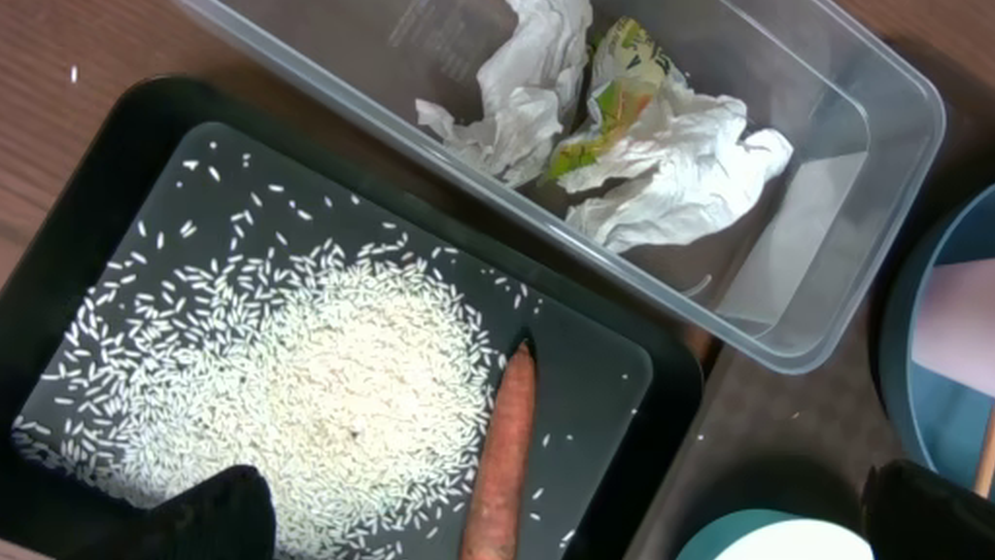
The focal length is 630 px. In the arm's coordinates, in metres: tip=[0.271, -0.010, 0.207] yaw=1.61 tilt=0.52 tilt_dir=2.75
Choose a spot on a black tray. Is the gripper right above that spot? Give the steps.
Black tray: at (12, 498)
Spot straight below the gripper: (457, 348)
Offset right in the picture ≈ -0.180 m
Offset up in the picture ≈ -0.059 m
Picture right, in the arm's axes = (cos(yaw), sin(yaw)) = (cos(1.61), sin(1.61)) = (-0.039, 0.999)
Picture up, in the arm's axes = (-sin(yaw), cos(yaw)) = (-0.999, -0.039)
Move = offset right · picture right + offset up · picture up = -0.180 · (-0.039, 0.999) + (-0.059) · (-0.999, -0.039) = (0.066, -0.178) m
New position = tip + move = (0.271, -0.010) + (0.066, -0.178) = (0.337, -0.188) m
Distance to move = √(0.066² + (-0.178)²) = 0.190 m
Lined up (within 0.02 m)? 0.190 ≥ 0.02, so no
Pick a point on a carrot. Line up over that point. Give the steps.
Carrot: at (488, 547)
Spot straight below the gripper: (457, 348)
Offset right in the picture ≈ 0.014 m
Offset up in the picture ≈ -0.088 m
Picture right, in the arm's axes = (cos(yaw), sin(yaw)) = (cos(1.61), sin(1.61)) = (-0.039, 0.999)
Picture up, in the arm's axes = (-sin(yaw), cos(yaw)) = (-0.999, -0.039)
Move = offset right · picture right + offset up · picture up = 0.014 · (-0.039, 0.999) + (-0.088) · (-0.999, -0.039) = (0.087, 0.017) m
New position = tip + move = (0.271, -0.010) + (0.087, 0.017) = (0.358, 0.007) m
Distance to move = √(0.087² + 0.017²) = 0.089 m
Lined up already (within 0.02 m)? 0.089 ≥ 0.02, so no
